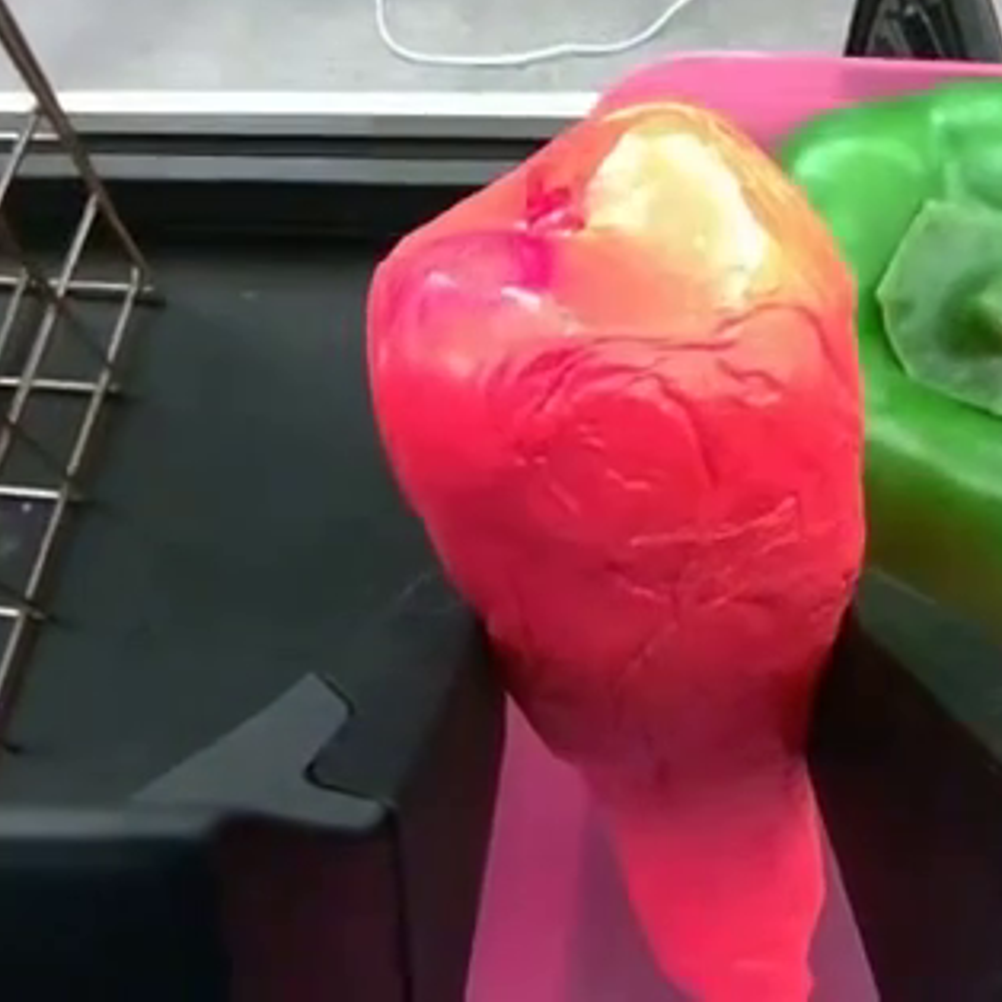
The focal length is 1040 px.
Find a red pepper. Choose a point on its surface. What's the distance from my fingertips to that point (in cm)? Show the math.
Where the fingertips would meet: at (674, 600), depth ≈ 10.9 cm
Red pepper: at (611, 317), depth ≈ 7.3 cm
Ahead = object depth − fingertip depth = 7.3 − 10.9 = -3.6 cm
Right of the fingertips ≈ -0.8 cm
Down from the fingertips ≈ -2.6 cm
Straight-line distance = √(ahead² + right² + down²) = √((-3.6)² + (-0.8)² + (-2.6)²) = 4.5 cm
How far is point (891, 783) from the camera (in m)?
0.079
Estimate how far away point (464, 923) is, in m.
0.083
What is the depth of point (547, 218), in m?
0.079
